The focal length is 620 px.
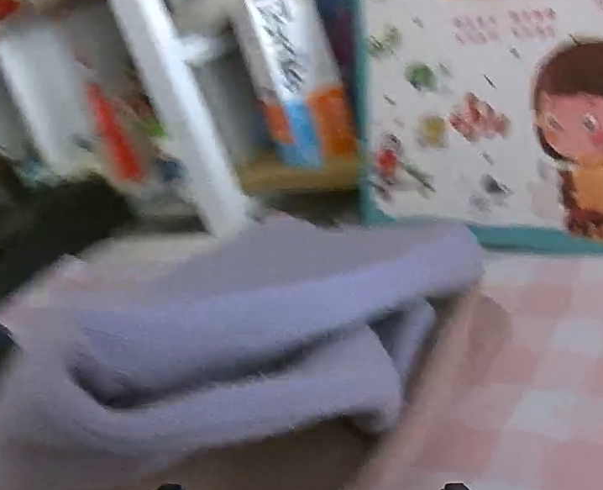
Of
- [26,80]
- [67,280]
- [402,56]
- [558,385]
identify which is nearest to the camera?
[558,385]

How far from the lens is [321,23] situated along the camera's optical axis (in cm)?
47.8

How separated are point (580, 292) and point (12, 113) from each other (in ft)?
3.923

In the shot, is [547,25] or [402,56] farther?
[402,56]

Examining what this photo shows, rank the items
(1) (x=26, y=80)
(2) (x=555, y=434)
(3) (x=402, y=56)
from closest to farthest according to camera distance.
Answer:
1. (2) (x=555, y=434)
2. (3) (x=402, y=56)
3. (1) (x=26, y=80)

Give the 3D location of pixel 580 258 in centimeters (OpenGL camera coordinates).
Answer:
(14.9, -0.3, -31.3)

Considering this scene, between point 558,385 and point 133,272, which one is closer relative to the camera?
point 558,385

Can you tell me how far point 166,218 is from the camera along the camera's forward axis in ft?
2.379

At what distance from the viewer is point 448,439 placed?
0.766ft

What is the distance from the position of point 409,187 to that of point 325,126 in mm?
123

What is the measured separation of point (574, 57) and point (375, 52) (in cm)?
14.1

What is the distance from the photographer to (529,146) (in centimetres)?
33.5

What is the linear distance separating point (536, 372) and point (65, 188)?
62.5 cm

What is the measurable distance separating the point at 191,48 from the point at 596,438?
44.3 centimetres

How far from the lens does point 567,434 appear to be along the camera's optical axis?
211 millimetres

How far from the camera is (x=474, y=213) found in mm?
367

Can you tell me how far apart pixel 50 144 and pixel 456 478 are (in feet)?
2.684

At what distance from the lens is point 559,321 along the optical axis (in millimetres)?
275

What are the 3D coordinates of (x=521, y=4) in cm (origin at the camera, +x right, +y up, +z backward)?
(12.2, 14.0, -32.3)

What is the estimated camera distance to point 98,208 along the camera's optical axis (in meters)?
0.716

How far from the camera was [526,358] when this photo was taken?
0.261 m

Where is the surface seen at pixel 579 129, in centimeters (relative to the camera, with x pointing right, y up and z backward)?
(14.7, 6.6, -31.1)
